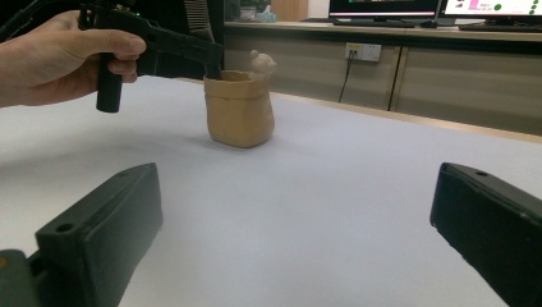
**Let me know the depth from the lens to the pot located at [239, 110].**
30.9 cm

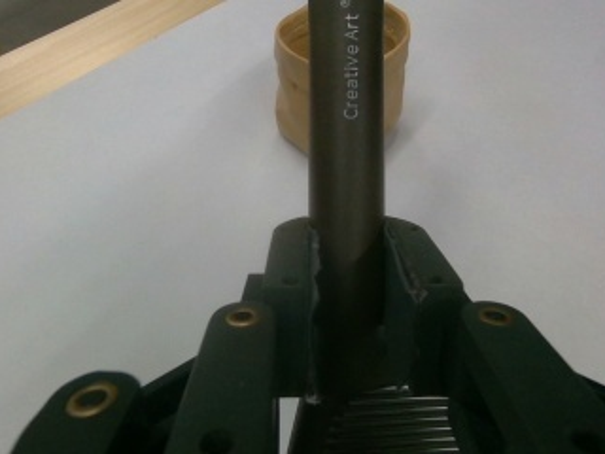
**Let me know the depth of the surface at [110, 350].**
20.5 cm

